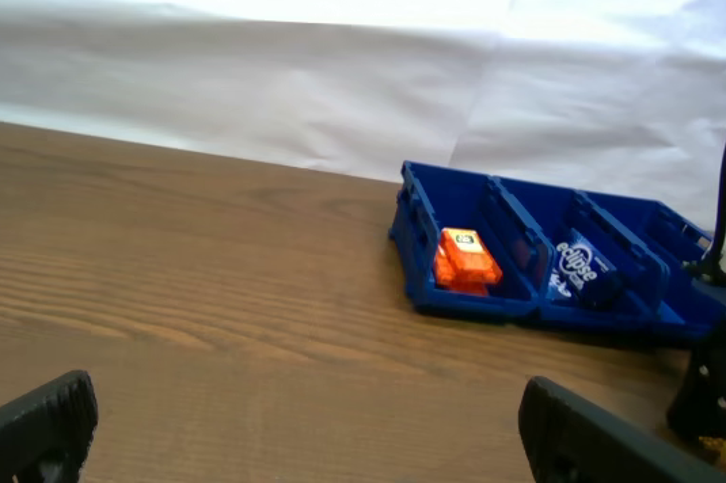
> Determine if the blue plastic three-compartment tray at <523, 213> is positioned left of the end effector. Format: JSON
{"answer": false}
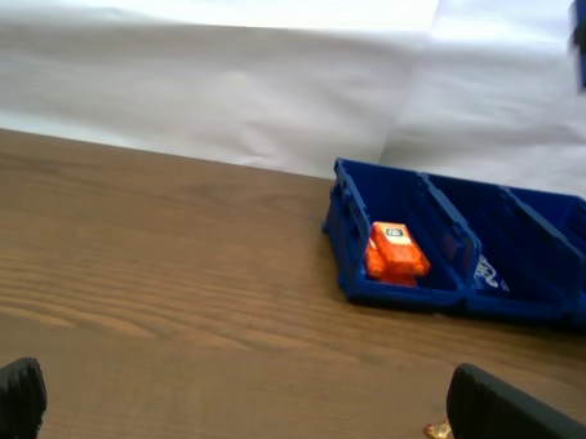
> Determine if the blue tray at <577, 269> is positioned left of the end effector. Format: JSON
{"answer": false}
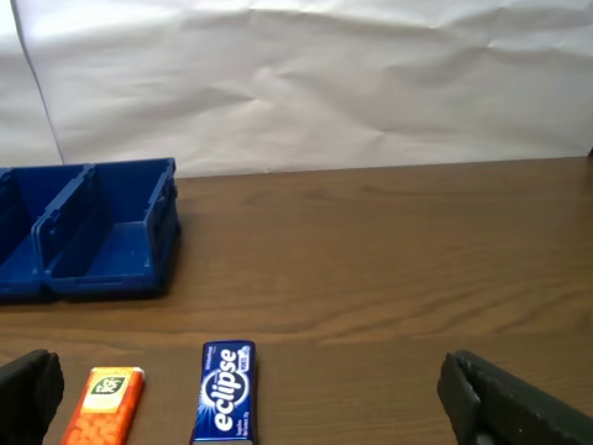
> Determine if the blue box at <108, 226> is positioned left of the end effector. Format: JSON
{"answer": true}
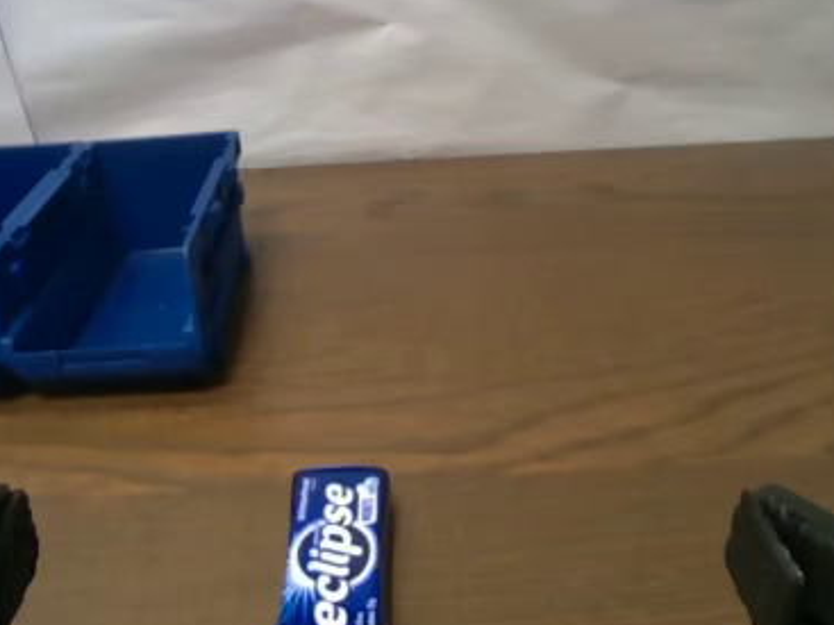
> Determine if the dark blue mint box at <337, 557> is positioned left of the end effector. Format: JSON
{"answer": true}
